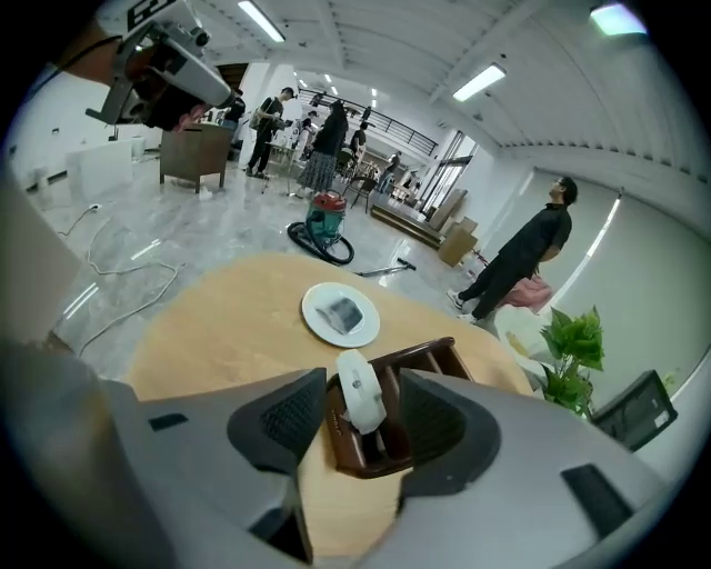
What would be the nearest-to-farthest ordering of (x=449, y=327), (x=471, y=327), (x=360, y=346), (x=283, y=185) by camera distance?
(x=360, y=346)
(x=449, y=327)
(x=471, y=327)
(x=283, y=185)

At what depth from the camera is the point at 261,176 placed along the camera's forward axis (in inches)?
100.66

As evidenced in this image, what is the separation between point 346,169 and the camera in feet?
11.367

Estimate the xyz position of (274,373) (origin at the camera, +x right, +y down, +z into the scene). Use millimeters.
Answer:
(-107, 113, 189)

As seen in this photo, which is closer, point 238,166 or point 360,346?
point 360,346

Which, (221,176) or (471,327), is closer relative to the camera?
(471,327)

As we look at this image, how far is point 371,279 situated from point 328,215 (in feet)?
2.086

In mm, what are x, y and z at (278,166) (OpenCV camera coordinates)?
(-1777, -2683, 3065)

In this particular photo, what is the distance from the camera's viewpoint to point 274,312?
0.258 metres

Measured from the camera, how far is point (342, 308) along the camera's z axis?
0.976ft

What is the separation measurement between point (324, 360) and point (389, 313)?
19.4 centimetres

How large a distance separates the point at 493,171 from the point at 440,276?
304.6 cm

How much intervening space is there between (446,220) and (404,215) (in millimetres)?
1086

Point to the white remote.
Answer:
[359,392]

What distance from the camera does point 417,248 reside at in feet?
9.340

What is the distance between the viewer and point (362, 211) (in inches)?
127.44

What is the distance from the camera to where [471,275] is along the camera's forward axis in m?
2.473

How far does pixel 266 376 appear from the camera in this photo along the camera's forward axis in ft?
0.595
